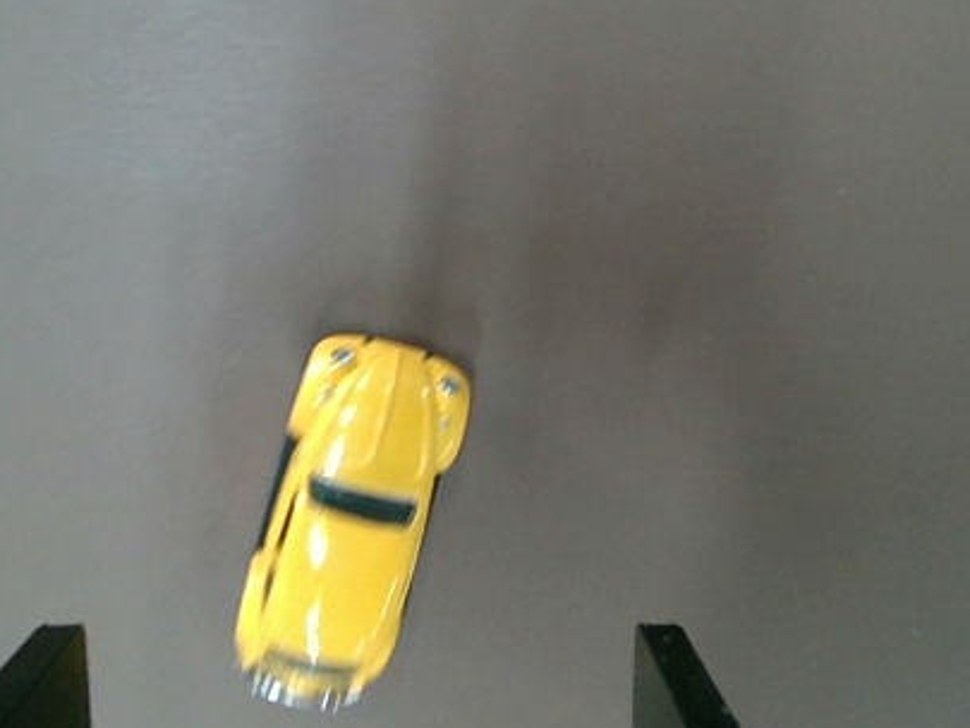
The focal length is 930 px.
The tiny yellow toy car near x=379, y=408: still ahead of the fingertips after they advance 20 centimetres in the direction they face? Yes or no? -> No.
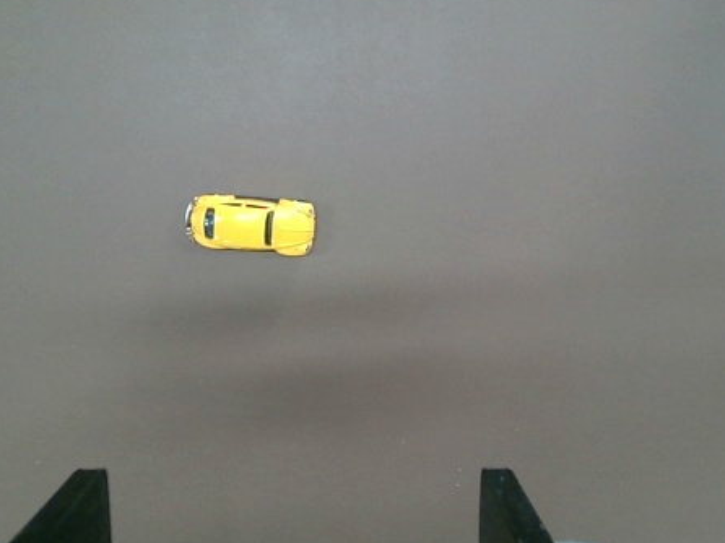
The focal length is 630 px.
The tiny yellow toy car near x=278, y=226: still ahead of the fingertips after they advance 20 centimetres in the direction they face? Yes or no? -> Yes.
